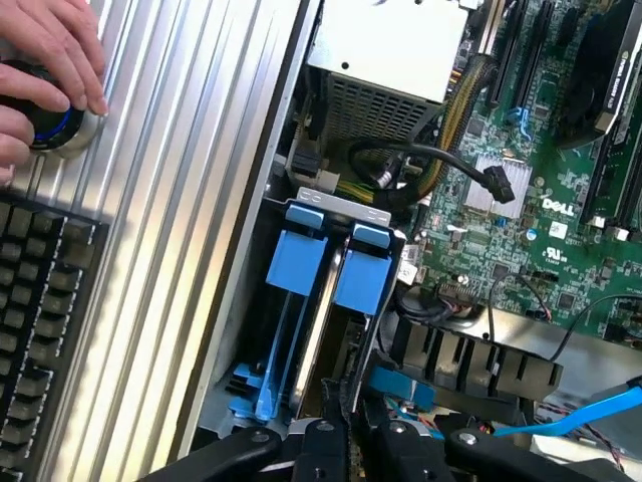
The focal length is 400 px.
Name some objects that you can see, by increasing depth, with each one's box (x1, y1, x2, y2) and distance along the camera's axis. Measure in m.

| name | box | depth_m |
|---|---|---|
| blue cable | [494, 387, 642, 437] | 0.202 |
| black power connector cable | [347, 139, 515, 211] | 0.245 |
| black graphics card | [557, 0, 642, 149] | 0.259 |
| silver heatsink | [464, 155, 533, 219] | 0.307 |
| blue cable | [506, 107, 533, 142] | 0.308 |
| black keyboard | [0, 193, 108, 482] | 0.311 |
| green motherboard | [406, 1, 642, 346] | 0.320 |

